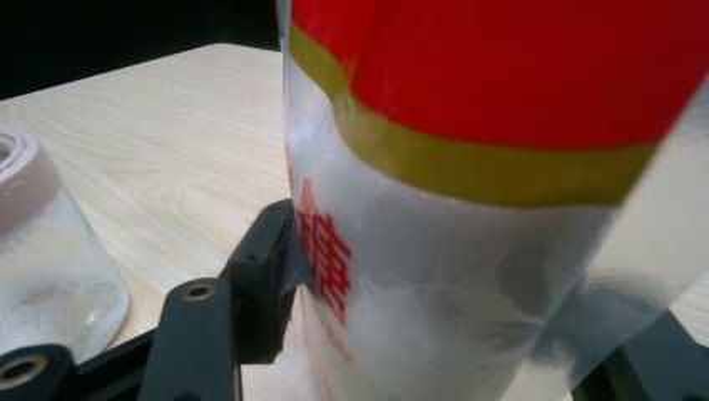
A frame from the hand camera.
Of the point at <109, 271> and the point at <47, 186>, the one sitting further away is the point at <109, 271>.
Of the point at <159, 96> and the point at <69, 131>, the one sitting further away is the point at <159, 96>.
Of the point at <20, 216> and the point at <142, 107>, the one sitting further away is the point at <142, 107>.
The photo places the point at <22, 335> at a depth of 0.137 m.
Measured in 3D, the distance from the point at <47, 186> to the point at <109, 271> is 0.053 m.
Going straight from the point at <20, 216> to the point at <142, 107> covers 0.341 m.
